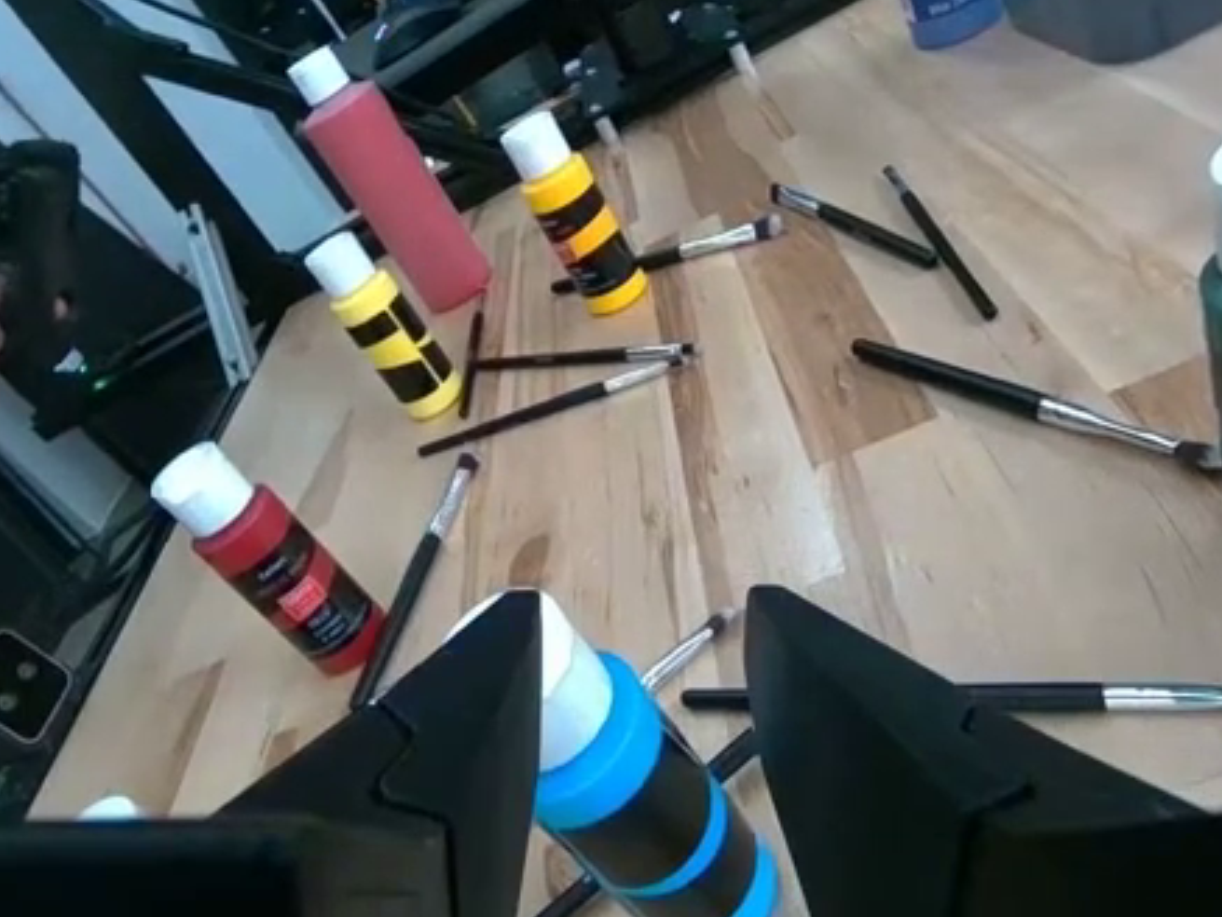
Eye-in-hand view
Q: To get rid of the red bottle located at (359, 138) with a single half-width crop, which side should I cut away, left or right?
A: left
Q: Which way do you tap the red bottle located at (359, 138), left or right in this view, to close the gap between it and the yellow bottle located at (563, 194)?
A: right
